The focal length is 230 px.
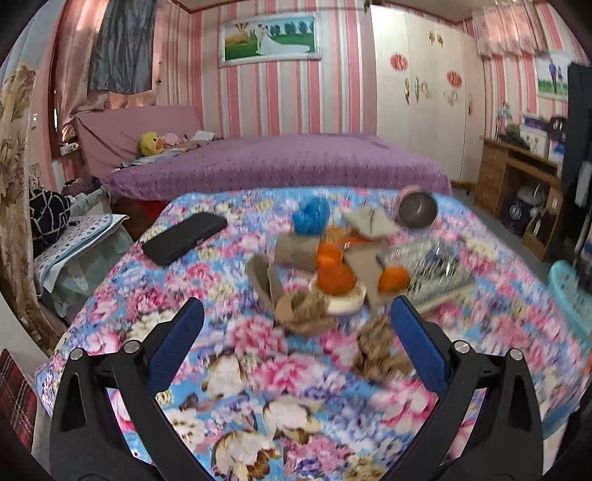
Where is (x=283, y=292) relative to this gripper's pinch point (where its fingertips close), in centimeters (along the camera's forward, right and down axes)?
(9.2, -1.1, 2.1)

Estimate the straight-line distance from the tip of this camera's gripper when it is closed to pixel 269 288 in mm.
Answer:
90

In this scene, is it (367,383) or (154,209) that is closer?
(367,383)

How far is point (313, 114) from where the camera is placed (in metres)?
2.63

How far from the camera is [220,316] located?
0.22 m

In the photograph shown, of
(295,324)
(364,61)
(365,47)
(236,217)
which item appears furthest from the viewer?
(364,61)

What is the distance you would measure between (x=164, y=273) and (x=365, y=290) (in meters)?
0.26

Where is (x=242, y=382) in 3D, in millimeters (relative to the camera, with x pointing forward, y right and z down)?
(161, -45, 124)

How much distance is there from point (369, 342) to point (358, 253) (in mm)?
173

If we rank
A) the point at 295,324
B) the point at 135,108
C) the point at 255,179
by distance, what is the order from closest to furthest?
1. the point at 295,324
2. the point at 255,179
3. the point at 135,108

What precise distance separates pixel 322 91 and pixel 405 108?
3.528 ft

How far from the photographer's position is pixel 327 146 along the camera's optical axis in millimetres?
1350

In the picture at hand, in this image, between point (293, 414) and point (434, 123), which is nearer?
point (293, 414)

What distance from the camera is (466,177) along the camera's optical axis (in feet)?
7.37

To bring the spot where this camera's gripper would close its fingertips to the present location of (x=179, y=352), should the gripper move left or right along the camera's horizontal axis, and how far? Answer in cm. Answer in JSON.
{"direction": "left", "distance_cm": 4.7}

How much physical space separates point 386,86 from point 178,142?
7.278 ft

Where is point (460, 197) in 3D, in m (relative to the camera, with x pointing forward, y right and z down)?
(2.050, 1.842, -0.433)

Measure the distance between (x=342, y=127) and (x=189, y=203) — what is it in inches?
106.51

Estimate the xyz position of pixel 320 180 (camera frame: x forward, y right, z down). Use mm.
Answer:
(1035, 117, -258)

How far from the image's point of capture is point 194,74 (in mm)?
2328

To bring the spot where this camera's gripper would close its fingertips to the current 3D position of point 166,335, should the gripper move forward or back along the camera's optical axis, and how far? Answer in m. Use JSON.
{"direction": "back", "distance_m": 0.060}

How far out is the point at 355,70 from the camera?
2300mm

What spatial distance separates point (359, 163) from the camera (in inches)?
39.85

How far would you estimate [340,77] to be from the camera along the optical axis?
2.36 metres

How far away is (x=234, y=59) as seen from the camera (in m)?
2.24

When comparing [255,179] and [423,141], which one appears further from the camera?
[423,141]

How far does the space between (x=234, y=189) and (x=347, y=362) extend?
1.03m
